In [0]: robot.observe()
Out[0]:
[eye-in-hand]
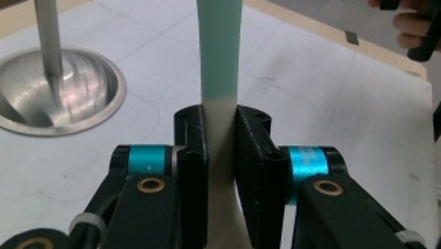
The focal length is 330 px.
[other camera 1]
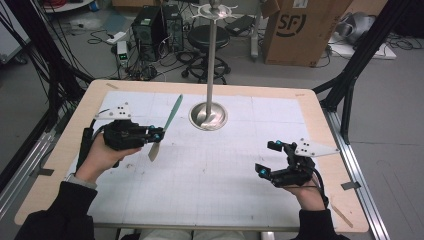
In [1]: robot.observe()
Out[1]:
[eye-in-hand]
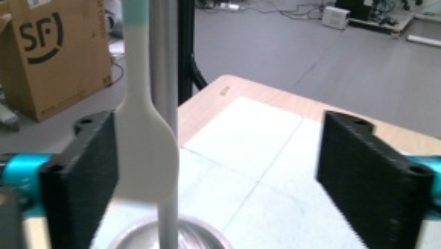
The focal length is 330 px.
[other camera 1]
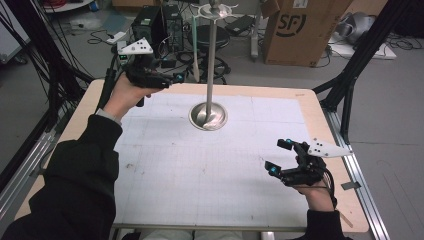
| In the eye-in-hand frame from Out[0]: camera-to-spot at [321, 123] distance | 15.9 inches |
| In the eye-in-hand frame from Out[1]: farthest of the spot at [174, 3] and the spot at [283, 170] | the spot at [283, 170] |
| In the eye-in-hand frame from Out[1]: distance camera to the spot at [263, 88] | 28.1 inches |
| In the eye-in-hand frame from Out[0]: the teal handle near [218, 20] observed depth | 3.3 inches |
